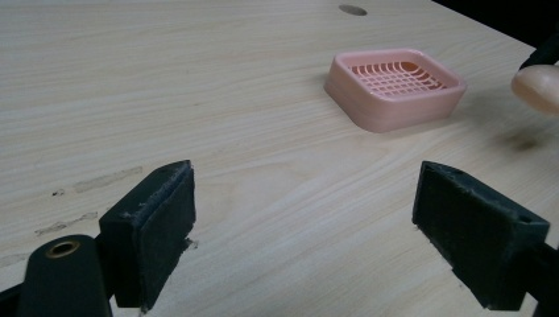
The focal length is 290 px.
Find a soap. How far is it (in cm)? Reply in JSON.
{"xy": [539, 87], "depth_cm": 21.9}
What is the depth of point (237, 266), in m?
0.158
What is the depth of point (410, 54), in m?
0.315
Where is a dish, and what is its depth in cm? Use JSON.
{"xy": [394, 86], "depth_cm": 29.0}
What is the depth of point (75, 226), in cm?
15.9
